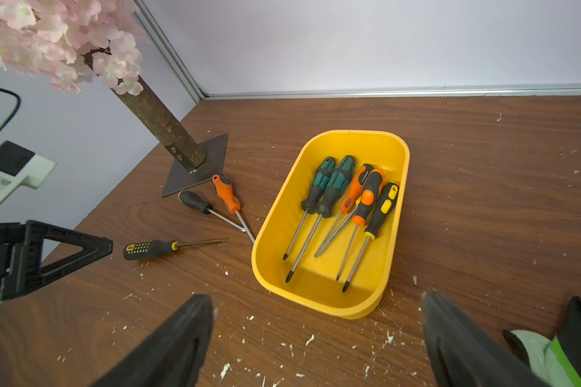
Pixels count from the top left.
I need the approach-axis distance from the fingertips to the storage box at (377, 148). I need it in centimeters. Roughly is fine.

30 cm more.

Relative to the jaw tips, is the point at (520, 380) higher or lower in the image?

In the image, the point at (520, 380) appears lower than the jaw tips.

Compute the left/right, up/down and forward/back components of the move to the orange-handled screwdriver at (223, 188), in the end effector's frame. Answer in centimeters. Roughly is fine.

The fingertips will meet the orange-handled screwdriver at (223, 188) after a gripper-frame move of 17 cm to the left, 16 cm down and 35 cm forward.

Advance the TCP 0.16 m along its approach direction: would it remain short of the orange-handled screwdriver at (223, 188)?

Yes.

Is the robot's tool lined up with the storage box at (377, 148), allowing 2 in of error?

No.

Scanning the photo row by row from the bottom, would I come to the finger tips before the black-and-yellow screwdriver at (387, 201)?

Yes.

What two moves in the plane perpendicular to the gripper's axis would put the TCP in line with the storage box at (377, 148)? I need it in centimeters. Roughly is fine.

To line the gripper up with the storage box at (377, 148) in its own frame, it should move 10 cm to the right and 6 cm down.

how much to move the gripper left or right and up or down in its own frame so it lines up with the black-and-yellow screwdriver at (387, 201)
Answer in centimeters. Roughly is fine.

Shift 10 cm to the right and 10 cm down.

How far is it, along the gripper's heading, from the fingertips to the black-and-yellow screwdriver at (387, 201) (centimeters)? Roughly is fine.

Still 23 cm.

